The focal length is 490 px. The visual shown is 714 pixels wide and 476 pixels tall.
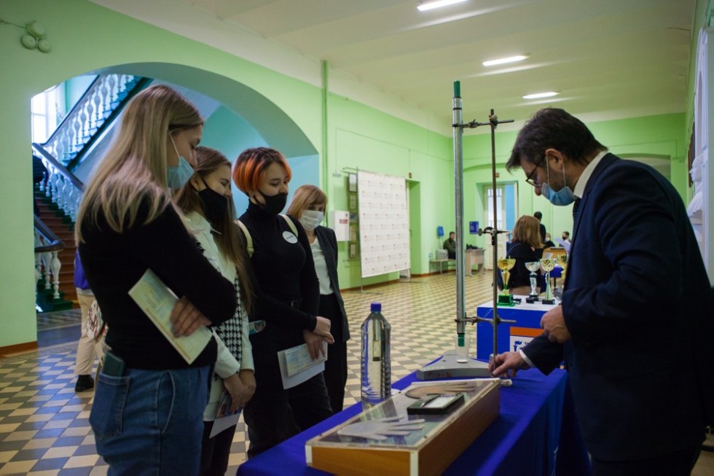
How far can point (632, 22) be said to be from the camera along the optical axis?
24.4ft

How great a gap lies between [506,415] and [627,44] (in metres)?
8.90

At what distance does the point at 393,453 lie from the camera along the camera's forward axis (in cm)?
92

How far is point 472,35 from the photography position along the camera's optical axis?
7773 mm

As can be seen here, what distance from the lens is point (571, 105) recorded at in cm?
1251

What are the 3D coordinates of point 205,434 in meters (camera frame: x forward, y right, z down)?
(1.42, -0.44, 0.57)

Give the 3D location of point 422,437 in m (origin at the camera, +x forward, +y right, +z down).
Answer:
(0.97, 0.13, 0.39)

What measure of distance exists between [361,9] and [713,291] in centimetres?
633

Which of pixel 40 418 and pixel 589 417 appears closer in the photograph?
pixel 589 417

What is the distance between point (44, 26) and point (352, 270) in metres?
6.43

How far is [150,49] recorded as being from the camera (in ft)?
19.9

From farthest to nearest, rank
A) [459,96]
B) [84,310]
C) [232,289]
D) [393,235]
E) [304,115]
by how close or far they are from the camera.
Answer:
[393,235] → [304,115] → [84,310] → [459,96] → [232,289]

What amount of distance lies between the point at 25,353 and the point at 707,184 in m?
6.28

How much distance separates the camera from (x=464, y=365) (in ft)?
5.47

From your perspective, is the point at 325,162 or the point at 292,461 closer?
the point at 292,461

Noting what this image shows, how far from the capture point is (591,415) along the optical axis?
1183 millimetres

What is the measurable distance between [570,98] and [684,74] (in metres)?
2.45

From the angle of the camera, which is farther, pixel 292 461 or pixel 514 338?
pixel 514 338

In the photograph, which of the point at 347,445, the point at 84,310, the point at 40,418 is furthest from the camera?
the point at 84,310

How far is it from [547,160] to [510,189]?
14.3 meters

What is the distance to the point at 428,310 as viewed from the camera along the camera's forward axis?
7.58 metres

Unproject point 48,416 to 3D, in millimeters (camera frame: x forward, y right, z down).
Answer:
(3365, -2100, 1215)

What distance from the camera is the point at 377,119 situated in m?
10.8
